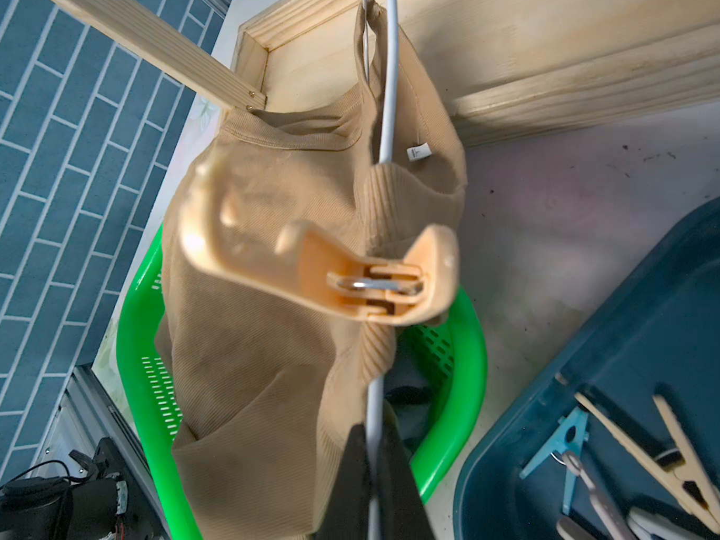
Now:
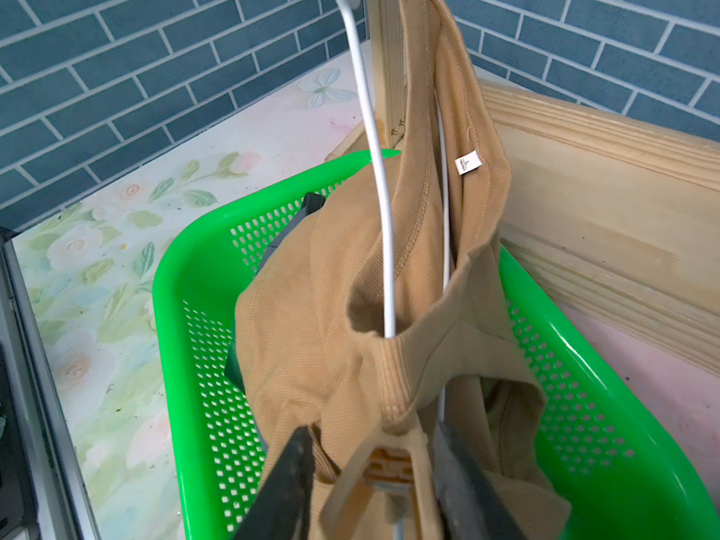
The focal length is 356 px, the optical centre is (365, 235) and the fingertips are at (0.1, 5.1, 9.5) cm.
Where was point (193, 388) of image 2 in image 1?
[156, 414]
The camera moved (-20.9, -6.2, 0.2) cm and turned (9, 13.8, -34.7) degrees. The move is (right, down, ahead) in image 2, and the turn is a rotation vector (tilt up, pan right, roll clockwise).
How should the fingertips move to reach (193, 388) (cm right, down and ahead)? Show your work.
Same point in image 1: (156, 414)
Lens distortion: small
With the camera's turn undone = (156, 414) rotated by (-9, -13.8, 34.7) degrees = (-116, 303)
Shift in x = -116 - 193 = -309 px
Pixels from centre = -116 - 365 = -481 px
Depth = (focal length · move right - pixels from centre · move ahead) / shift = (356 · (-20.9) - (-481) · 0.2) / (-309) = (-7440.4 - (-96.2)) / (-309) = -7344.2 / (-309) = 23.8 cm
Right of the camera ≈ -11.6 cm
Down from the camera ≈ 9.6 cm
Offset = (right, down, depth) - fingertips = (-11.6, 9.6, 23.8) - (0.1, 5.1, 9.5) = (-11.7, 4.5, 14.3) cm
Is that point where the fingertips would close? no
